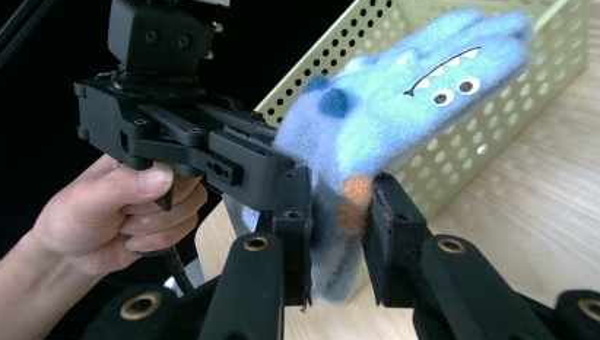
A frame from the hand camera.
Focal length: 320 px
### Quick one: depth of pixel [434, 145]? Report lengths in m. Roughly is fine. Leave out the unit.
0.20

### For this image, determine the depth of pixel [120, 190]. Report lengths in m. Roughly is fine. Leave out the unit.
0.17

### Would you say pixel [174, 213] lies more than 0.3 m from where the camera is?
No.

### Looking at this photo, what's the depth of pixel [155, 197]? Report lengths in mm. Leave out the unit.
170

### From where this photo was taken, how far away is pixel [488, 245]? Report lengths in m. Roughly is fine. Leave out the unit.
0.21

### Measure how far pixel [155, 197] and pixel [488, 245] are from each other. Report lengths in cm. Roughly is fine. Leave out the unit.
21

